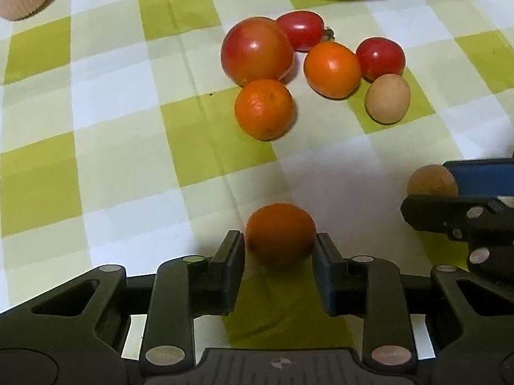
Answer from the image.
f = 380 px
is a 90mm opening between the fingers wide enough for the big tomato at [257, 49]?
Yep.
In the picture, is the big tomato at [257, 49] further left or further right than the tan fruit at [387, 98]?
Left.
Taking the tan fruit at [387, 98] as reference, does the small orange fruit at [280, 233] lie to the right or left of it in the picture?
Left.
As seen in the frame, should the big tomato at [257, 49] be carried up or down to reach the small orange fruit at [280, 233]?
Down.
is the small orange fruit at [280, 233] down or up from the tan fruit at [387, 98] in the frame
Down.
